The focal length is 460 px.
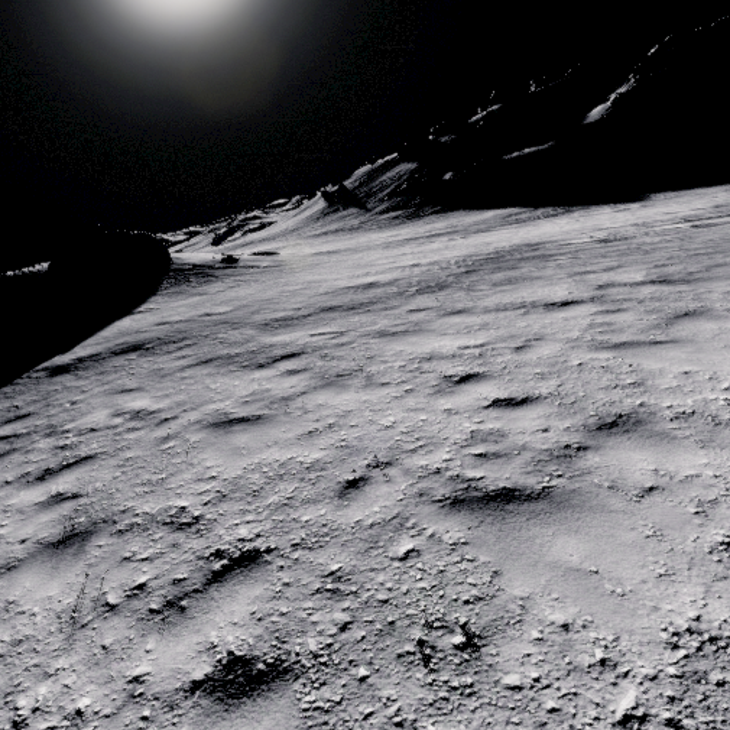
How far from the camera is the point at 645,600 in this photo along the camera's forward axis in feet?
10.2

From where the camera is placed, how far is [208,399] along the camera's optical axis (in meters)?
7.98

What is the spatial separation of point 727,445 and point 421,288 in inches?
393

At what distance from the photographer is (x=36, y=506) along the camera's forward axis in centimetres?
565

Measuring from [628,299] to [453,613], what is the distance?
8.03m

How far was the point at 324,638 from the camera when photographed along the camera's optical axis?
10.5 feet

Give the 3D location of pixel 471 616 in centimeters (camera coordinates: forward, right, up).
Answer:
(319, 67, -162)

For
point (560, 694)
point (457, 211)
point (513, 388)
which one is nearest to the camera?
point (560, 694)

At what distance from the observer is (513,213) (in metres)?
38.2

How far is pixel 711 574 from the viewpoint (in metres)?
3.21

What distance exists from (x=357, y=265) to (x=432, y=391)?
622 inches

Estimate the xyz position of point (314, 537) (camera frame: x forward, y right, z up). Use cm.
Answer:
(415, -47, -150)

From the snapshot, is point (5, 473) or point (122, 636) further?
point (5, 473)

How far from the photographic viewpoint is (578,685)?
2.71 metres

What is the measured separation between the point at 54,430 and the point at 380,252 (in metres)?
20.6

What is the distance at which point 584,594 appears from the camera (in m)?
3.21

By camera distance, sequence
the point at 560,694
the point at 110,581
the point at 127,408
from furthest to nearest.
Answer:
the point at 127,408 → the point at 110,581 → the point at 560,694

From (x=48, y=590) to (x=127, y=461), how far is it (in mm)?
2287

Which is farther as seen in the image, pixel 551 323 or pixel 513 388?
pixel 551 323

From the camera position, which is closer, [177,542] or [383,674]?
[383,674]

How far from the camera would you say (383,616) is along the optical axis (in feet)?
10.8

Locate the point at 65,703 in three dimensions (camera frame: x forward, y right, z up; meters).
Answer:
(3.09, -2.02, -2.26)

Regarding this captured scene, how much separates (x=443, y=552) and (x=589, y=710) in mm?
1300
